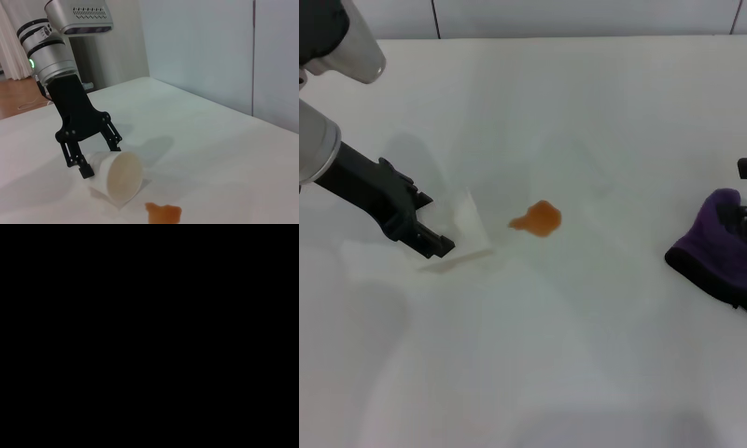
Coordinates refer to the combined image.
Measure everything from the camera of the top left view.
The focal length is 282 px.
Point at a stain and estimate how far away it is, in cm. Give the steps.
Pixel: (163, 213)
Endpoints: (148, 213), (181, 213)
Span in pixels = 181 − 148 = 33 px
Physical span ≈ 4.5 cm
Depth = focal length × physical span / span in pixels = 282 × 4.5 / 33 = 38.5 cm
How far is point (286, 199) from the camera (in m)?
0.383
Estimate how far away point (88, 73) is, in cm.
202.0
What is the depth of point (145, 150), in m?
0.538
